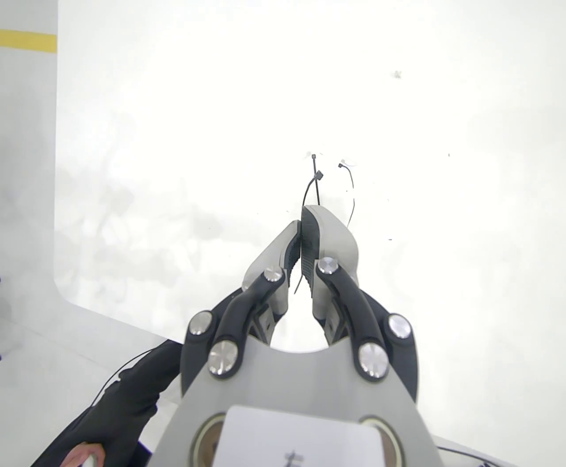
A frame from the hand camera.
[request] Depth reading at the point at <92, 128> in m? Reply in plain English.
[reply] About 0.312 metres from the camera.
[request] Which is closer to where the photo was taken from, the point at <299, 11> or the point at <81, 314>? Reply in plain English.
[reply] It's the point at <299, 11>.
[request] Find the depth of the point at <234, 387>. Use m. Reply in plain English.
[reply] Estimated at 0.051 metres.
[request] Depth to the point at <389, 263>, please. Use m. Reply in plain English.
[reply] 0.234 metres.
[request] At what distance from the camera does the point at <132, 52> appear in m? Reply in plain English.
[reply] Depth: 0.285 metres.
